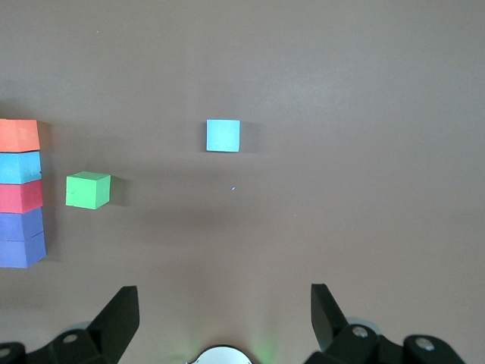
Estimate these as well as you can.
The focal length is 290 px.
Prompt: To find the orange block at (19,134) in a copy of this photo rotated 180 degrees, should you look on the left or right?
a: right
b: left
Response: a

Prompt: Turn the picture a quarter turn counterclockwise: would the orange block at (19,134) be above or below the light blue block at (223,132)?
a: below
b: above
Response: a

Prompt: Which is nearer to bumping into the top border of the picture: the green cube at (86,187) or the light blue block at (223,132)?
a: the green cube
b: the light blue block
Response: b

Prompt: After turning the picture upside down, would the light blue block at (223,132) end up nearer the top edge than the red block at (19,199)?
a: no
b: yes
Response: a

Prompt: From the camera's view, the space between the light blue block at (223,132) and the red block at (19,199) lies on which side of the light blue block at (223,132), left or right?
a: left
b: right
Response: a

